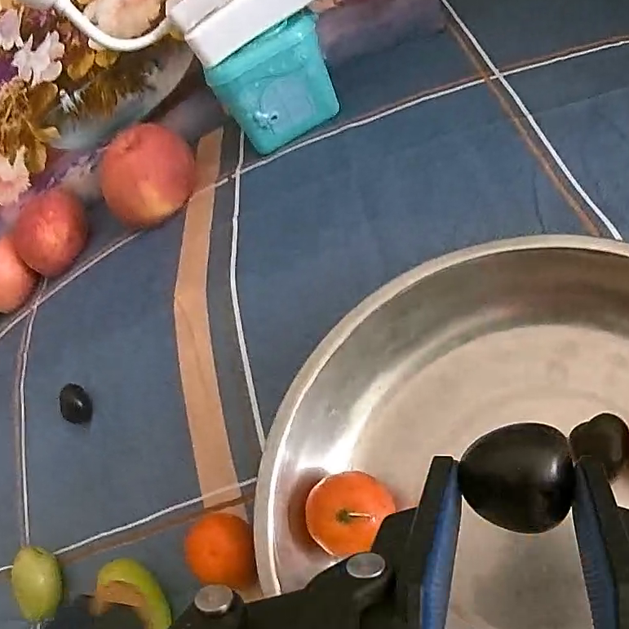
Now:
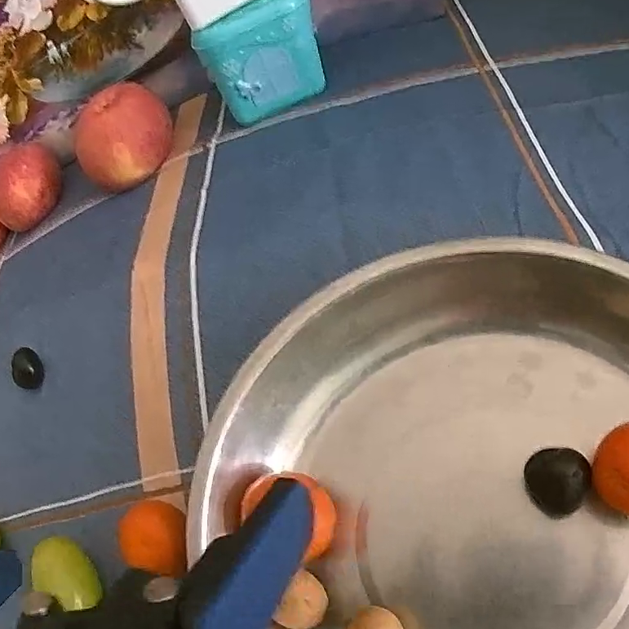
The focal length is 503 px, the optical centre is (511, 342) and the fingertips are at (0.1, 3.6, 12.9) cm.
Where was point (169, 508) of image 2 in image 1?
[233, 519]
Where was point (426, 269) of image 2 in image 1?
[459, 272]
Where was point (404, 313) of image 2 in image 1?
[442, 316]
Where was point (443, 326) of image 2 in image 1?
[479, 324]
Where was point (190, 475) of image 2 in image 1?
[252, 486]
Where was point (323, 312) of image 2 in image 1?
[367, 322]
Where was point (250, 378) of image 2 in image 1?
[303, 388]
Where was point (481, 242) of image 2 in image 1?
[508, 242]
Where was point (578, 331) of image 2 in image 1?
[607, 316]
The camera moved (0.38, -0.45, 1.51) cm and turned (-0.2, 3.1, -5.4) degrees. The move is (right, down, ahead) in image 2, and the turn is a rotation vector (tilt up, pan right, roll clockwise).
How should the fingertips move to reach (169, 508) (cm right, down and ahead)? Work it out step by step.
In image 1: (233, 519)
Lens distortion: too large to triangulate
Depth ≈ 16.9 cm
Right of the camera ≈ -14.5 cm
Down from the camera ≈ 7.1 cm
Offset = (right, down, depth) − fingertips = (-14.5, 7.1, 16.9) − (0.1, 3.6, 12.9) = (-14.6, 3.5, 4.0) cm
Between the fingers? no
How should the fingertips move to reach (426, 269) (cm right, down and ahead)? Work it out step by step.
In image 1: (459, 272)
Lens distortion: too large to triangulate
Depth ≈ 20.3 cm
Right of the camera = (x − centre x) × depth ÷ focal length = (426 − 511) × 20.3 ÷ 503 = -3.4 cm
Down from the camera = (y − centre y) × depth ÷ focal length = (269 − 342) × 20.3 ÷ 503 = -2.9 cm
Offset = (right, down, depth) − fingertips = (-3.4, -2.9, 20.3) − (0.1, 3.6, 12.9) = (-3.5, -6.5, 7.4) cm
Between the fingers? no
